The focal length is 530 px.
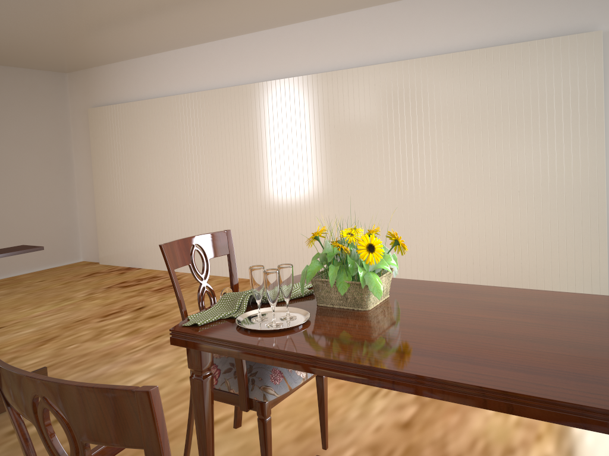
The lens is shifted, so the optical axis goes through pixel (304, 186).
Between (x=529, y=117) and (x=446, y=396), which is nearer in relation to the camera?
(x=446, y=396)

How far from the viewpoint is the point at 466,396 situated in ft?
3.22

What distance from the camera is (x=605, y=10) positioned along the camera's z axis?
3.58 m

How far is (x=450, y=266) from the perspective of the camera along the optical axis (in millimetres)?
4211

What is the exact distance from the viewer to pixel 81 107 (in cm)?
668

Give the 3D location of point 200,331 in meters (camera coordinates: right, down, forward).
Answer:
(-0.27, 0.38, 1.37)

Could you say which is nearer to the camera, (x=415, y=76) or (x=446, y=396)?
(x=446, y=396)

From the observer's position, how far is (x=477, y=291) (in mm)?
1608

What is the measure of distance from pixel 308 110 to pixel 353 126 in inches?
19.1

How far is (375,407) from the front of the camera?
249cm

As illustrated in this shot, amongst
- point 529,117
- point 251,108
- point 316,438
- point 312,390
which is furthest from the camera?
point 251,108

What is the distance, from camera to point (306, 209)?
4.90m

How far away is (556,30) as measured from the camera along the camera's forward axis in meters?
3.74

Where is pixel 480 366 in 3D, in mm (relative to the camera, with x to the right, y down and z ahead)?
(352, 362, 1052)

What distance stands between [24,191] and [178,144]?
2.13m

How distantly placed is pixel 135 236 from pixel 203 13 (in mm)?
2957

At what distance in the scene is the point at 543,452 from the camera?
2055 mm

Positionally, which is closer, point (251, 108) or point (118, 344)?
point (118, 344)

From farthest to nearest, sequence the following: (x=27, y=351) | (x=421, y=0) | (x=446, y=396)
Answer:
(x=421, y=0), (x=27, y=351), (x=446, y=396)

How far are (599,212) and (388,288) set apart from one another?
107 inches

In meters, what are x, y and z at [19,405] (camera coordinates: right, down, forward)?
(-0.39, 0.30, 0.71)

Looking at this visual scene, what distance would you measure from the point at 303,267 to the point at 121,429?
14.3 feet

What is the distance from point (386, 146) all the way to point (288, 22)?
151 cm
